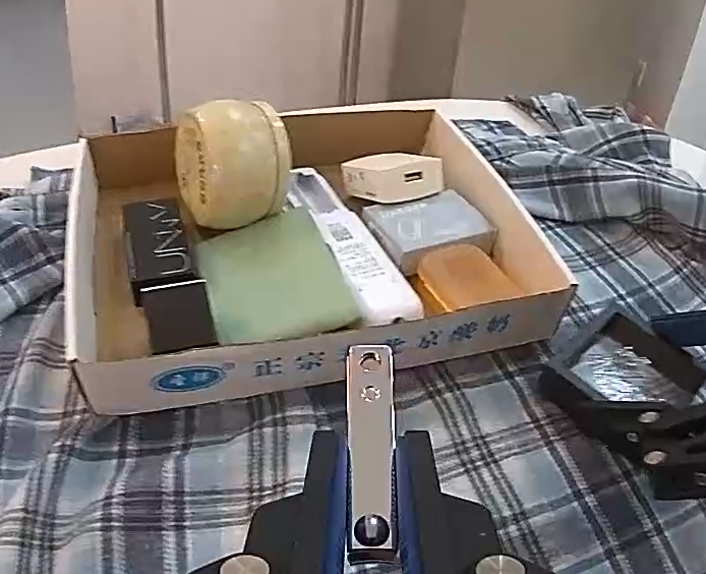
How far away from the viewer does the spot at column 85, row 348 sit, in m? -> about 0.259 m
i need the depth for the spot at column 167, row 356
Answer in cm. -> about 24.3 cm
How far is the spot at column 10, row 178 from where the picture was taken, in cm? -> about 39.4 cm
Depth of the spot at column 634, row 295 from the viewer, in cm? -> about 36.2 cm
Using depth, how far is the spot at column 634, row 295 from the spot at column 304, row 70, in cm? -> about 157.6 cm
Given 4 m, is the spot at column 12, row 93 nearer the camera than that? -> yes
